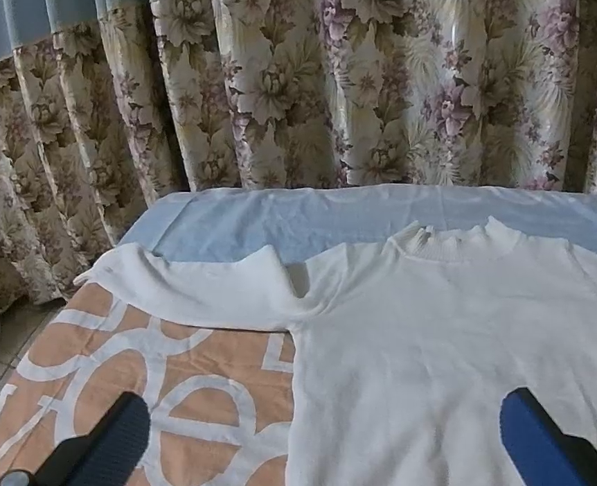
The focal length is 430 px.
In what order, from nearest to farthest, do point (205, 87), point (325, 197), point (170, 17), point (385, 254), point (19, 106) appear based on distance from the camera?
point (385, 254)
point (325, 197)
point (170, 17)
point (205, 87)
point (19, 106)

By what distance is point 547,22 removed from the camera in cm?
62.8

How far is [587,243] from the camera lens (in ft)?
1.700

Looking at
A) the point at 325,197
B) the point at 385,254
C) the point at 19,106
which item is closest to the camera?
the point at 385,254

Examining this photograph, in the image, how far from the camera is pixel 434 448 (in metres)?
0.304

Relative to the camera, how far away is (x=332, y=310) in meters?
0.468

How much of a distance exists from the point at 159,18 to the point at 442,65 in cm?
58.3

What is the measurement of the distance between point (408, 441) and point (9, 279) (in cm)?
170.6

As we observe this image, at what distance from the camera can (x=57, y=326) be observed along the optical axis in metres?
0.499

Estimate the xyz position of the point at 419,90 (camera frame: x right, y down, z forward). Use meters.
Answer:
(0.252, -0.326, 0.838)

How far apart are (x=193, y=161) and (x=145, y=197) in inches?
6.81

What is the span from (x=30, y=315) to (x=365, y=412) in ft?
5.169

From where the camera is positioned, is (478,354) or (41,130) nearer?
(478,354)

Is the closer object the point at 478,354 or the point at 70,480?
the point at 70,480

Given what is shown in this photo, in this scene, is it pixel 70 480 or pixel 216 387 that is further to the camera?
pixel 216 387

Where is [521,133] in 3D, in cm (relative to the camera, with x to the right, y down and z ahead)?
(47.6, -24.2, 80.7)

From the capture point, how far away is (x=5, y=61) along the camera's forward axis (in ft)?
3.024

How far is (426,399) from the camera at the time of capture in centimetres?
34.7

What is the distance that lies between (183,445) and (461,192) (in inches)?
22.71

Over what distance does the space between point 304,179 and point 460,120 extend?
1.327ft

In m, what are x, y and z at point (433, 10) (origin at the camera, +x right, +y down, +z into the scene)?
(0.249, -0.448, 0.697)

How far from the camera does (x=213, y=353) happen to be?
1.460 ft

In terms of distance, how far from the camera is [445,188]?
698 millimetres
